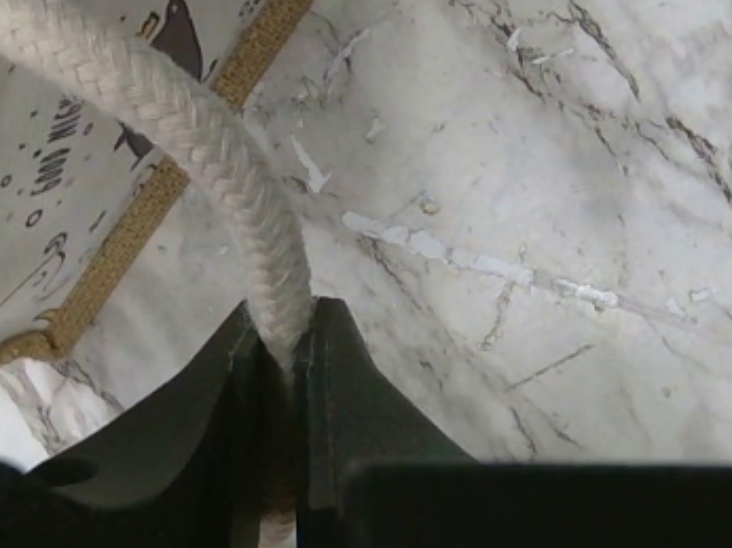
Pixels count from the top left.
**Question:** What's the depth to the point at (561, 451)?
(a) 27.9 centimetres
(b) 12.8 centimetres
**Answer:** a

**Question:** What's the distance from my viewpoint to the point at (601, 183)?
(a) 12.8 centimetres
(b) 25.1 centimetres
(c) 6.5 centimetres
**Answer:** b

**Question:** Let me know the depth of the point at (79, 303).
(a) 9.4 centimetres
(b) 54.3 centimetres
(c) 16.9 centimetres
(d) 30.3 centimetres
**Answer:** d

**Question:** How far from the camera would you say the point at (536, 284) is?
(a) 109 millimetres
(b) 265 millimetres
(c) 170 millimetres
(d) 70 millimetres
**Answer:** b

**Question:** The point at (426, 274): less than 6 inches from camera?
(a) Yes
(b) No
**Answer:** b

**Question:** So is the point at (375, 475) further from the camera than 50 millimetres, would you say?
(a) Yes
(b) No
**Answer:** b

